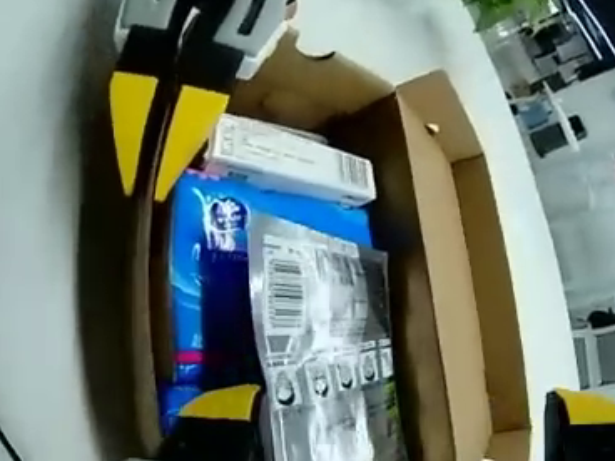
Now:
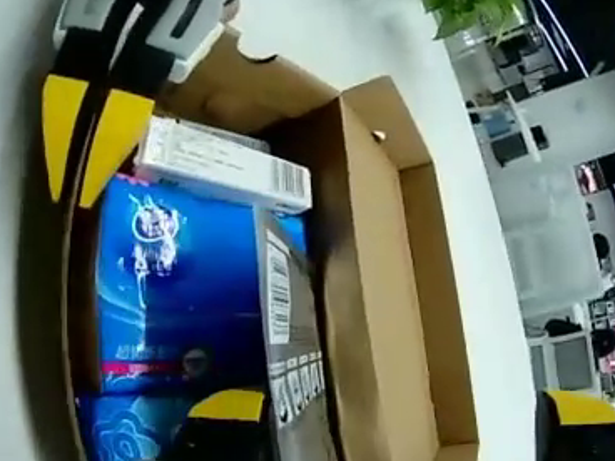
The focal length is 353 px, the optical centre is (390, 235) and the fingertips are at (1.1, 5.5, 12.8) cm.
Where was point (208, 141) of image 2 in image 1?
[275, 135]
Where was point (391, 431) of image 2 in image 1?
[454, 416]
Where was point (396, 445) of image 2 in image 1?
[458, 430]
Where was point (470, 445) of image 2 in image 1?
[522, 431]
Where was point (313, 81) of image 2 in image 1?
[368, 76]
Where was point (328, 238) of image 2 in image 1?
[391, 229]
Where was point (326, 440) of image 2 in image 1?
[393, 426]
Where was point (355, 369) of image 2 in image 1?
[417, 357]
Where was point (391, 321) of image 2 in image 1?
[452, 309]
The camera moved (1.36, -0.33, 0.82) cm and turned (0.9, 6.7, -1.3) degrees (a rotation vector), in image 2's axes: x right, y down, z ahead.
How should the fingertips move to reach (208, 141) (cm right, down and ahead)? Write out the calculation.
In image 1: (275, 135)
Lens distortion: too large to triangulate
Estimated depth ~ 16.3 cm
Right of the camera ~ -9.6 cm
Down from the camera ~ -5.0 cm
From the fingertips = (right, down, depth) - fingertips = (-9.6, -5.0, 16.3) - (1.1, 5.5, 12.8) = (-10.7, -10.5, 3.5) cm
Between the fingers? no
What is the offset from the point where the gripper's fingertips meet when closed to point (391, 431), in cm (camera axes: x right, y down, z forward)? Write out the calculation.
In image 1: (454, 416)
Lens distortion: too large to triangulate
Estimated depth ~ 18.7 cm
Right of the camera ~ 0.1 cm
Down from the camera ~ 11.7 cm
From the fingertips = (right, down, depth) - fingertips = (0.1, 11.7, 18.7) - (1.1, 5.5, 12.8) = (-1.0, 6.2, 5.9) cm
Between the fingers? no
